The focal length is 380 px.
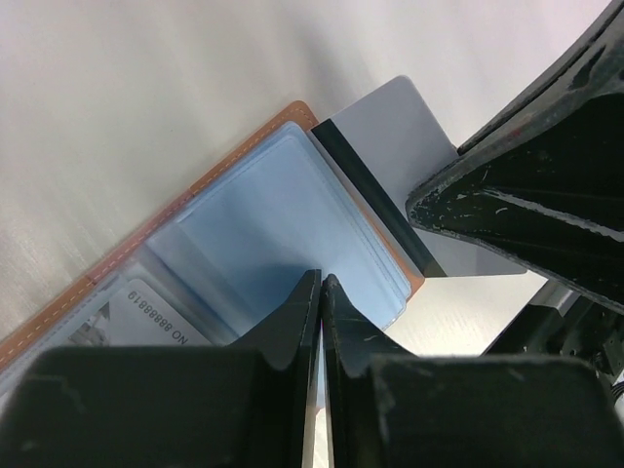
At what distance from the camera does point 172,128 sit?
0.426 ft

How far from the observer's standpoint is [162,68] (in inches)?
5.02

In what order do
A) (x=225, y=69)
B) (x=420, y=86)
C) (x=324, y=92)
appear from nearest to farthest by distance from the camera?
(x=225, y=69) → (x=324, y=92) → (x=420, y=86)

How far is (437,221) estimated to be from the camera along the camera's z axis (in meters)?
0.13

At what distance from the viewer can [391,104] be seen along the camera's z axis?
4.57 inches

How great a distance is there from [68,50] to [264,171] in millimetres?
70

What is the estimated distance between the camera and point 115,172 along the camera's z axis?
0.12 m

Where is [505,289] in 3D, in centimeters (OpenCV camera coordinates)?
(11.1, 3.2, 22.3)

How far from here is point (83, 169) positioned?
0.12 metres

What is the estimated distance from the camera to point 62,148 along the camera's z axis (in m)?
0.12

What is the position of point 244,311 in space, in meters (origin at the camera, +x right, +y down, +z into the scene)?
(-0.027, 0.028, 0.139)

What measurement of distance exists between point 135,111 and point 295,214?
6.6 centimetres

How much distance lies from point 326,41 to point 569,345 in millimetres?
235

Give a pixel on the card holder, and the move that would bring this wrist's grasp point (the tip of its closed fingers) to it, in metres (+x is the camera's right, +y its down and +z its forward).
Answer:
[244,146], offset (-0.028, -0.052, -0.007)

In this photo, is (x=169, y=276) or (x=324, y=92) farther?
(x=324, y=92)

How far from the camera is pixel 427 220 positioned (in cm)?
13.6

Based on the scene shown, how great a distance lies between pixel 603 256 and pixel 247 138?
0.394 feet

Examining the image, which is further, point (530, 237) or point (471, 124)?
point (471, 124)
